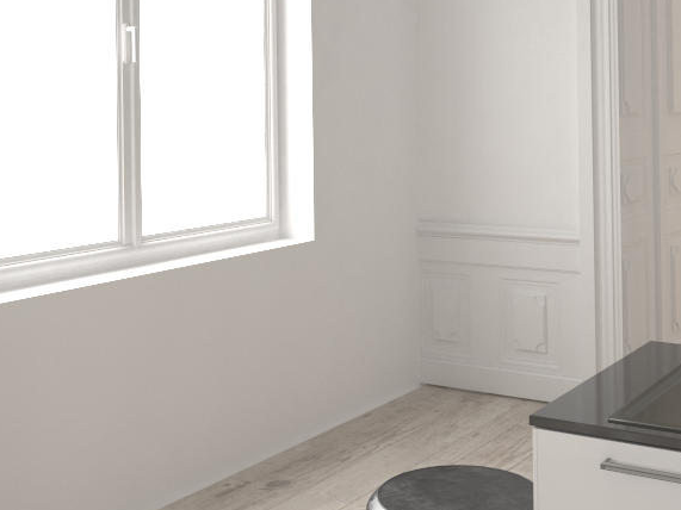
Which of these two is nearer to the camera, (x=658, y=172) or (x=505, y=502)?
(x=505, y=502)

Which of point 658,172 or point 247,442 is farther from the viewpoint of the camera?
point 658,172

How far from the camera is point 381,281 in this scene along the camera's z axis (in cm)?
506

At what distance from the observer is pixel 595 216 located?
187 inches

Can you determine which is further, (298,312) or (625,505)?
(298,312)

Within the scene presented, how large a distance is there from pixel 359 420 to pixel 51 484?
1658 mm

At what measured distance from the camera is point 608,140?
467 cm

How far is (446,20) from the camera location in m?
5.08

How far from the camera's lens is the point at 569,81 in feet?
15.6

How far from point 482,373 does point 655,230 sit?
1116 mm

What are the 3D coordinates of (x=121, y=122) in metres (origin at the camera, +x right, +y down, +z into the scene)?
(-0.80, -0.49, 3.87)

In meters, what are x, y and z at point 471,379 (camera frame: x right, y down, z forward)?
(0.64, 0.60, 5.24)

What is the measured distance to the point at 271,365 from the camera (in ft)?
14.5

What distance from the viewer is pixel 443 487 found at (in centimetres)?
238

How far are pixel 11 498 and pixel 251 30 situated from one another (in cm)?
212

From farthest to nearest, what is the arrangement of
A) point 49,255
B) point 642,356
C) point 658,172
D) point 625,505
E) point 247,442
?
point 658,172 > point 247,442 > point 49,255 > point 642,356 > point 625,505

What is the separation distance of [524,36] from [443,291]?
1.32 metres

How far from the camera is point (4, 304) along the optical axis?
10.9 ft

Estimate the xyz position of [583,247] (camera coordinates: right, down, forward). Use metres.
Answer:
(1.10, -0.03, 4.78)

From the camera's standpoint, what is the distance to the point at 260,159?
181 inches

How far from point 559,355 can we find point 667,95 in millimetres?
1433

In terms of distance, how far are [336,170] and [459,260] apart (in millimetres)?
872

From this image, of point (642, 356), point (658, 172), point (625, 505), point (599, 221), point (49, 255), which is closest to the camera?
point (625, 505)
